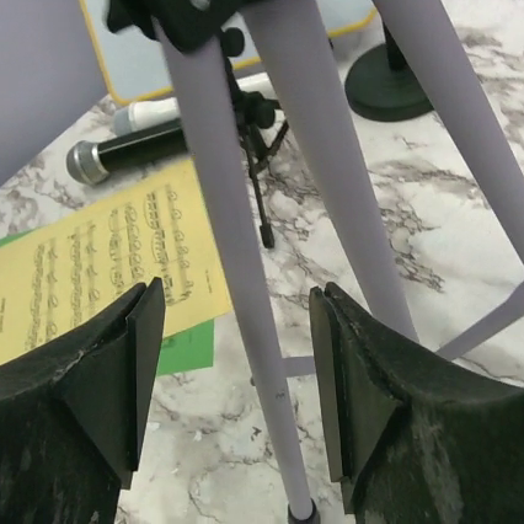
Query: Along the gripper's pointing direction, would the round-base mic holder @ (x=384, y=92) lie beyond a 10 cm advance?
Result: Yes.
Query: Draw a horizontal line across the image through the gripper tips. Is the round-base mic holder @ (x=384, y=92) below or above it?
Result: Above.
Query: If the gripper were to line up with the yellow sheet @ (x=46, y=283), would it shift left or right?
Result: Left.
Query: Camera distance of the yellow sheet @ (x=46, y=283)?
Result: 51.1 cm.
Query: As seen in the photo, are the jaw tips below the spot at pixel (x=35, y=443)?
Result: No.
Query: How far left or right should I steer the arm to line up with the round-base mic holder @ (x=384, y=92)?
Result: Right by 13.0 cm.
